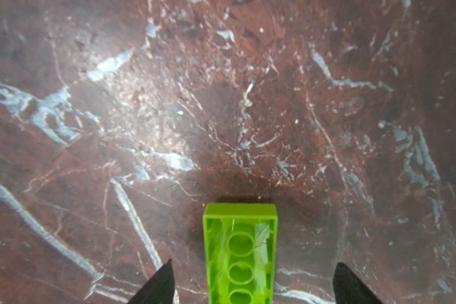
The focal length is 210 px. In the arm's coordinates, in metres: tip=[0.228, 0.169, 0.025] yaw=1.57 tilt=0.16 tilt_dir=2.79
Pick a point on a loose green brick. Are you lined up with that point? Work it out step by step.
Loose green brick: pixel (240, 265)
Going straight down, the gripper lands at: (253, 262)
Error right in the image: about -0.006 m
Error up in the image: about -0.003 m
Image right, in the arm's axes = (cos(yaw), sin(yaw)) = (cos(1.57), sin(1.57)) = (0.001, 1.000)
Image up, in the arm's axes = (-sin(yaw), cos(yaw)) = (-1.000, 0.001)
Move = error right * image right + error up * image up = -0.006 * (0.001, 1.000) + (-0.003) * (-1.000, 0.001) = (0.003, -0.006) m
Target = tip + move = (0.228, 0.169) + (0.003, -0.006) = (0.231, 0.163) m
Length of the move = sqrt(0.003^2 + (-0.006)^2) = 0.007 m
Lined up (within 0.02 m)? 0.007 < 0.02, so yes
